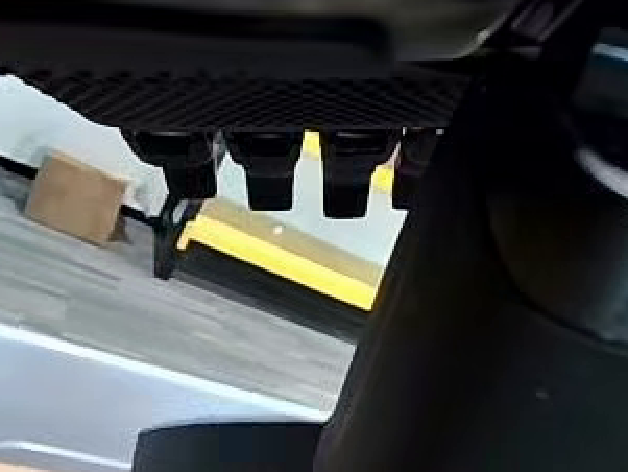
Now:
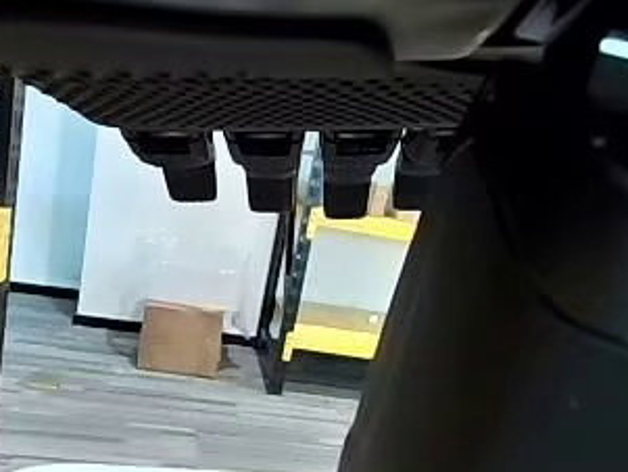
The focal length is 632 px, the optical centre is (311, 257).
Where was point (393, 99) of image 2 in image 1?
on the gripper
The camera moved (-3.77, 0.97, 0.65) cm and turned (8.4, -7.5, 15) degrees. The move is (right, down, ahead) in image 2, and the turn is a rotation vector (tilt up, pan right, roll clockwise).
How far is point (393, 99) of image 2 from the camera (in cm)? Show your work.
Same point in image 1: it moves with the camera, so can't triangulate
Estimated depth: about 8.4 cm
